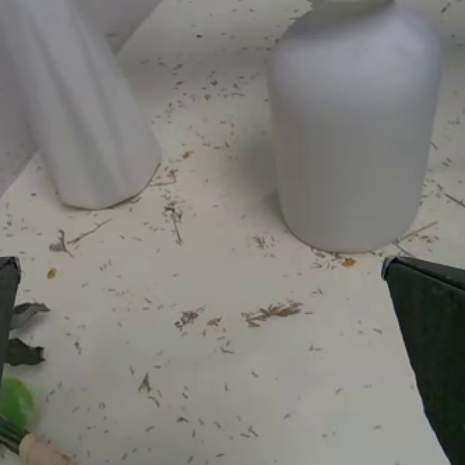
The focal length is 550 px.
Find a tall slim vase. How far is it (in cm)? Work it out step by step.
Position in the image: (99, 150)
Endpoints: (26, 107), (116, 66)
Span in pixels = √((116 - 26)² + (107 - 66)²) = 99 px
True span ≈ 5.6 cm
Depth = focal length × true span / span in pixels = 550 × 5.6 / 99 = 31.1 cm
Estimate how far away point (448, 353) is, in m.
0.08
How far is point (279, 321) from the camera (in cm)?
27.6
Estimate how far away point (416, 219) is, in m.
0.30
